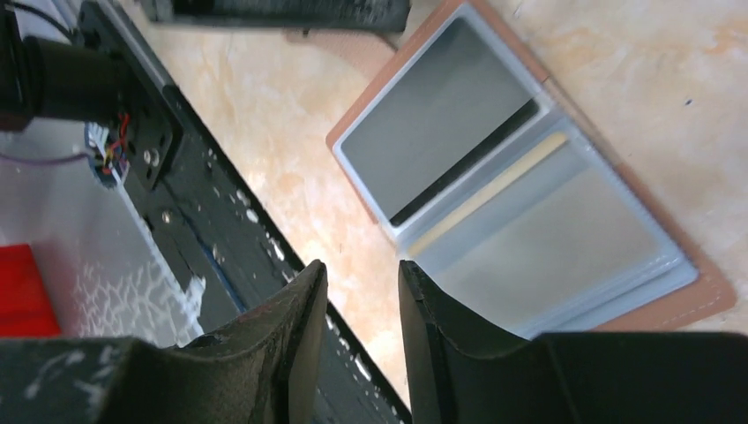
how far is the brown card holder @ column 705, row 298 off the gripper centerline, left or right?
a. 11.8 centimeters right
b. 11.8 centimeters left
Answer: a
